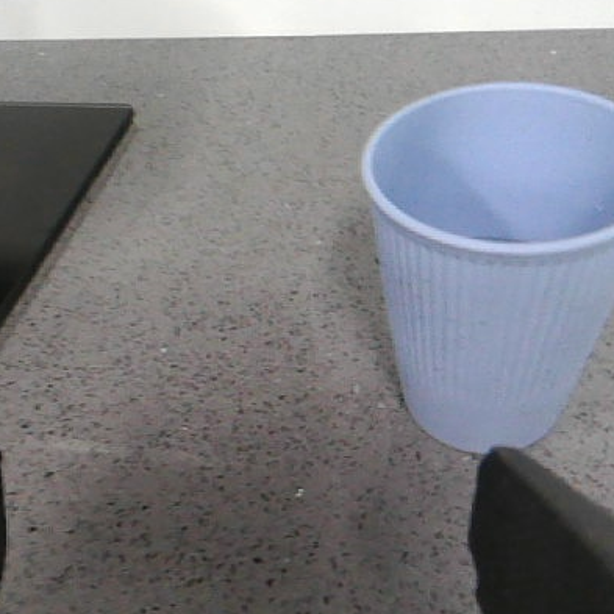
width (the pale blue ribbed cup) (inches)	3
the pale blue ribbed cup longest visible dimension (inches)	5
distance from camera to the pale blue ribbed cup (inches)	10
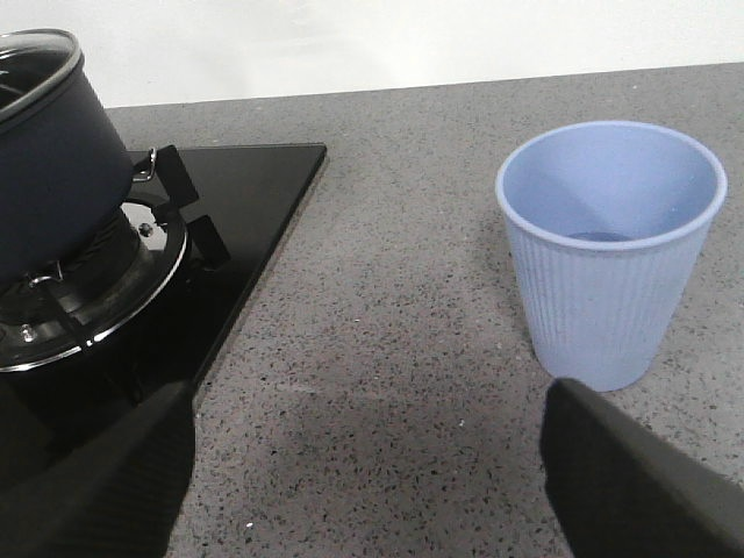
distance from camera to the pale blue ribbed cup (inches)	11
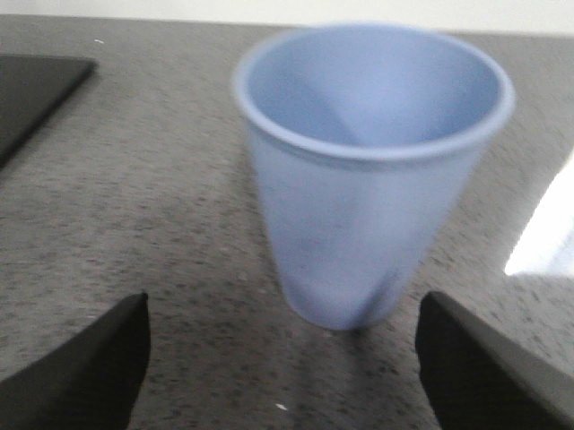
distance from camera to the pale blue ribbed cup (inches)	7
